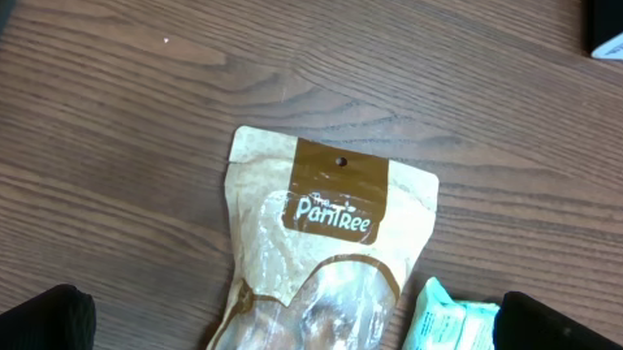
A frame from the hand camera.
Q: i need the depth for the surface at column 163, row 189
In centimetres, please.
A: I'd say 29.3 centimetres.
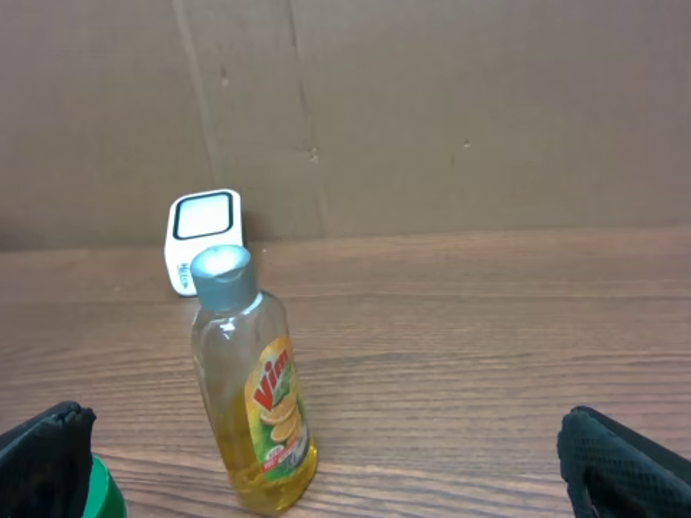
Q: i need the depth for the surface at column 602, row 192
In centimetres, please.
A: I'd say 56.3 centimetres.
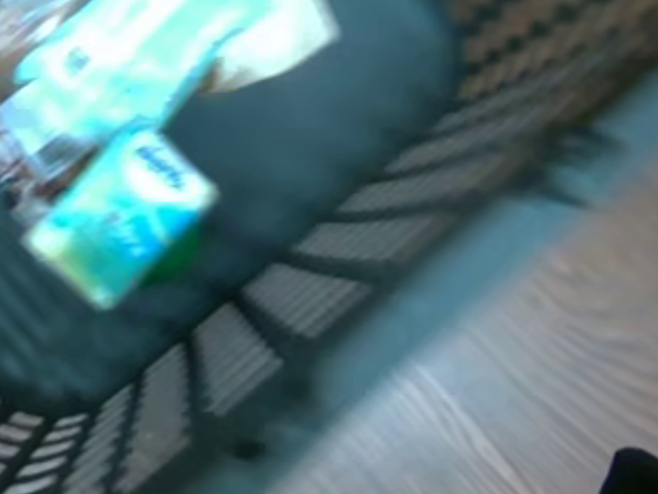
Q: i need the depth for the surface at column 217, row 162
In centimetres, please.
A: I'd say 41.9 centimetres.
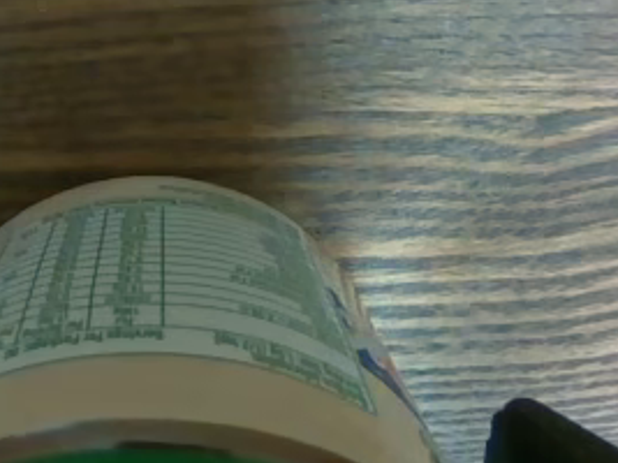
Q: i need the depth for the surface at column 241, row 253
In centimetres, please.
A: I'd say 8.7 centimetres.
